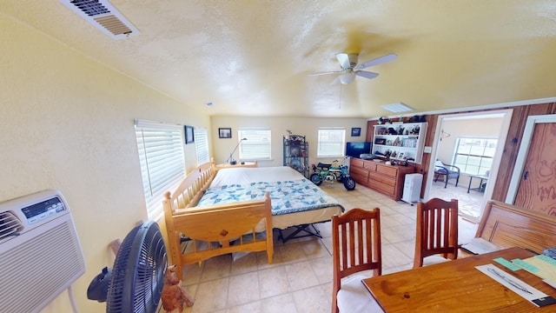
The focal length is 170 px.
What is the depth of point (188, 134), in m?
2.739
